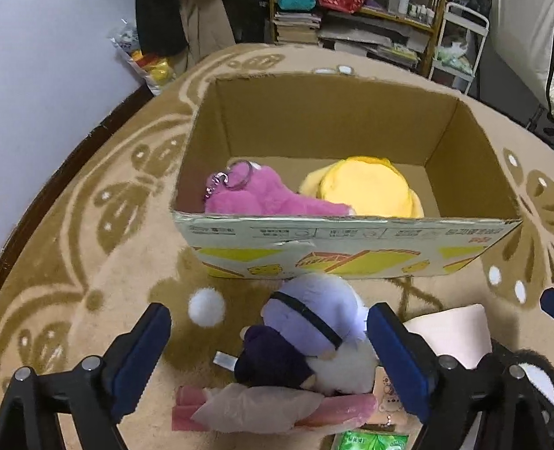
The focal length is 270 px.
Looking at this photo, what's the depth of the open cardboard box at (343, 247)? About 17.1 cm.
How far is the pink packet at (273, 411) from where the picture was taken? Depth: 13.7 cm.
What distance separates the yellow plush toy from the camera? 22.8 cm from the camera.
